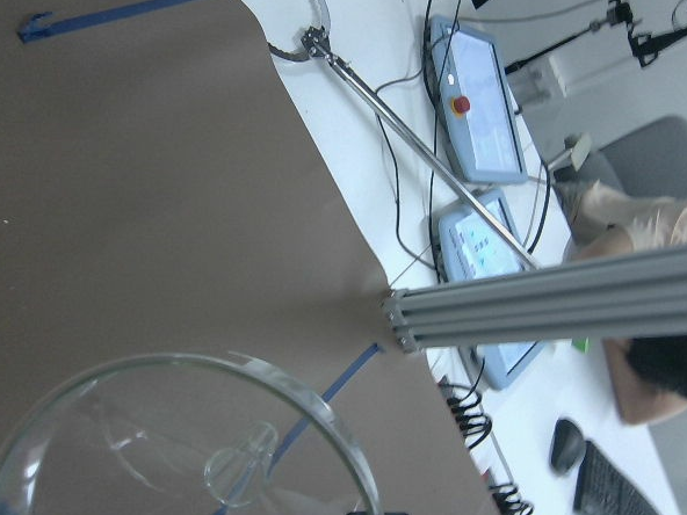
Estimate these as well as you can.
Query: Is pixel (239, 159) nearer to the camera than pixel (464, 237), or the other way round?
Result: pixel (239, 159)
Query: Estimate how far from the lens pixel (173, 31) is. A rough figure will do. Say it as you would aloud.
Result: nineteen inches
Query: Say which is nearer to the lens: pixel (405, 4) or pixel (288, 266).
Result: pixel (288, 266)
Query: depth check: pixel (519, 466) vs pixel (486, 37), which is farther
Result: pixel (486, 37)
